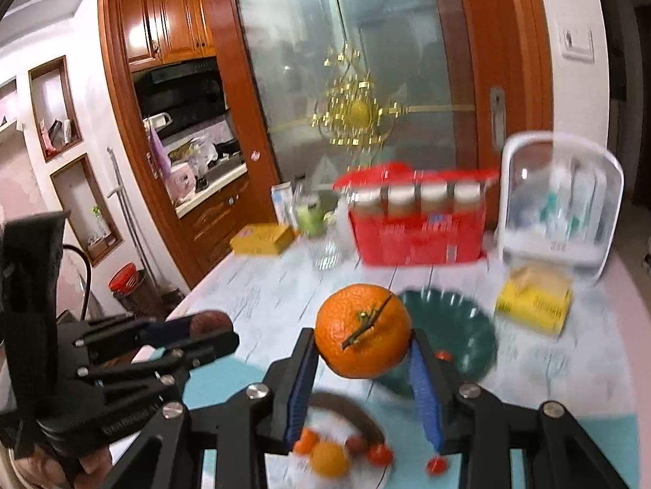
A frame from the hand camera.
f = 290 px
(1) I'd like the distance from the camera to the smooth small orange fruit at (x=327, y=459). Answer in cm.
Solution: 30.2 cm
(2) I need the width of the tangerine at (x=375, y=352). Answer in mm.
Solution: 37 mm
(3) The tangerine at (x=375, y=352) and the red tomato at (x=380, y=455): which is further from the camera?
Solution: the red tomato
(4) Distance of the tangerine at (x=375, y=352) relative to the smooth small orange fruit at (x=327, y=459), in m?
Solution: 0.301 m
